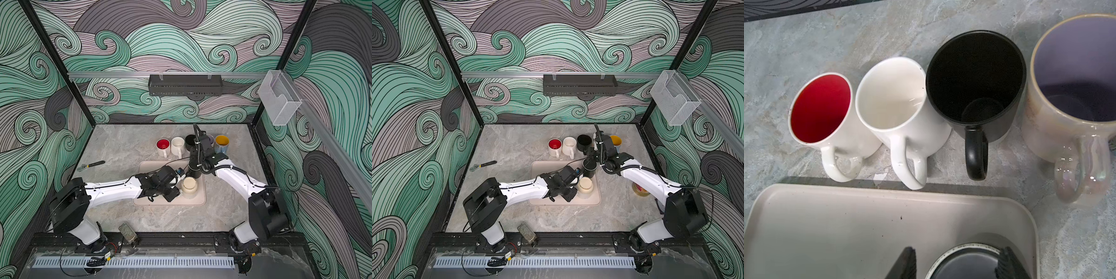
How far is the spot at pixel <1021, 136> from where the picture was taken? In cm, please.
Answer: Roughly 25.1 centimeters.
How far back from the lens is the spot at pixel <896, 192>? In cm, please.
Answer: Roughly 27.2 centimeters.
Which is at a greater distance from the camera, the spot at pixel <1009, 253> or the spot at pixel <861, 34>?
Answer: The spot at pixel <861, 34>.
